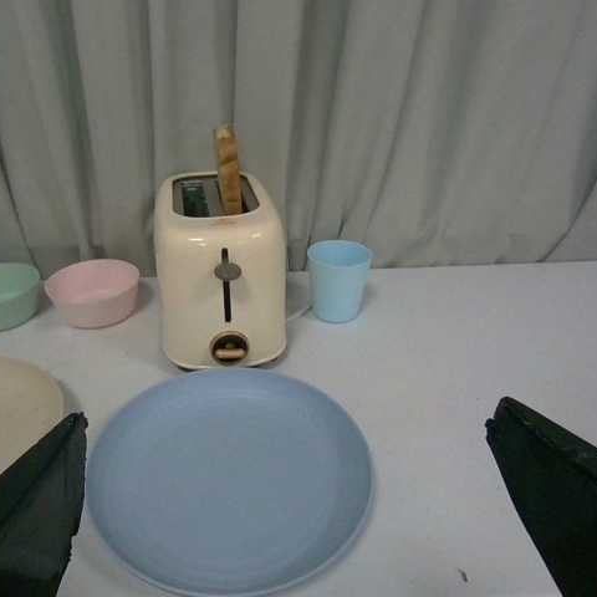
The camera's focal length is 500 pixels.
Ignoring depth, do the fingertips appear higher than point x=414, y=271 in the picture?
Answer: no
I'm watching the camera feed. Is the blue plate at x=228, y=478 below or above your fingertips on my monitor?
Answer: below
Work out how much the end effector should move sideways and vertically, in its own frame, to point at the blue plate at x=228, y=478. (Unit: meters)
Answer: left by 0.01, then down by 0.26
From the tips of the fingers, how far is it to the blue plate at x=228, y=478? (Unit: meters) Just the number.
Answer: 0.33
